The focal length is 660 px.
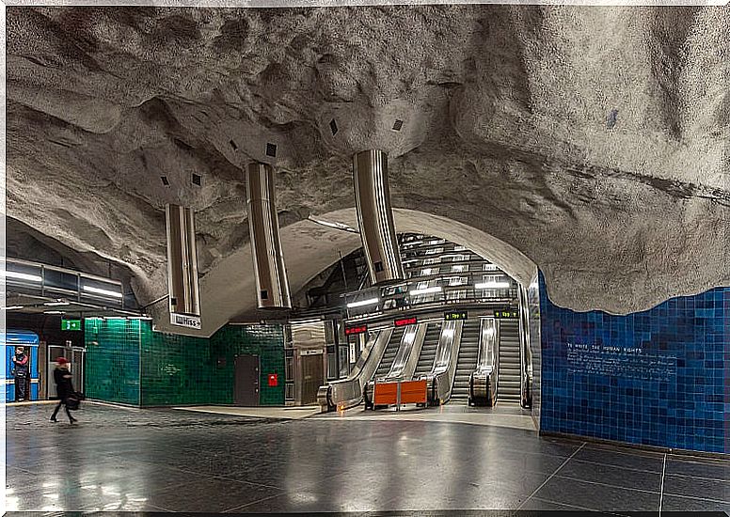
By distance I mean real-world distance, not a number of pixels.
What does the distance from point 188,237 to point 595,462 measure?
520cm

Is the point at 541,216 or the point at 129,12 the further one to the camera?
the point at 541,216

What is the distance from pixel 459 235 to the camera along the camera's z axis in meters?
11.0

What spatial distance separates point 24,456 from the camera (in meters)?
7.65

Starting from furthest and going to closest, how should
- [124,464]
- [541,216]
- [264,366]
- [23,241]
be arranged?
[264,366] > [23,241] > [541,216] > [124,464]

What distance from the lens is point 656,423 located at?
7934mm

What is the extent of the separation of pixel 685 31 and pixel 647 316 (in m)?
3.95

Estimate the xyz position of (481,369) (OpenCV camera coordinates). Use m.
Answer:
(2.70, 2.59, 15.39)

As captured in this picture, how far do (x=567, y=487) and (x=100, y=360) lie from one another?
47.1 ft

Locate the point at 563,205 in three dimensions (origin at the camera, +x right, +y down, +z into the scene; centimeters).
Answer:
(238, -64, 796)

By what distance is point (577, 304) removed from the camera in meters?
8.87

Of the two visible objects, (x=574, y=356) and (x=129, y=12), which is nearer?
(x=129, y=12)

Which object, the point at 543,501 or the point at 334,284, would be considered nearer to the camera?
the point at 543,501

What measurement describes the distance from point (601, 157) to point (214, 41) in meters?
3.92

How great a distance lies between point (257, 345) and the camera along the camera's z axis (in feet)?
63.1

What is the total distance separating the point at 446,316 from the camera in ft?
59.6

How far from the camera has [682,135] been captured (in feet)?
20.6

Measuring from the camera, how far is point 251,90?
6.19m

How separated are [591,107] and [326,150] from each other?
289 cm

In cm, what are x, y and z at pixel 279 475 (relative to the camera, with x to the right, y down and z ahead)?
(-83, 210, 641)

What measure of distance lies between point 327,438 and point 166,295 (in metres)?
6.42

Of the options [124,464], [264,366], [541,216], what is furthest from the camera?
[264,366]

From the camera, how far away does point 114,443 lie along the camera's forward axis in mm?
8914
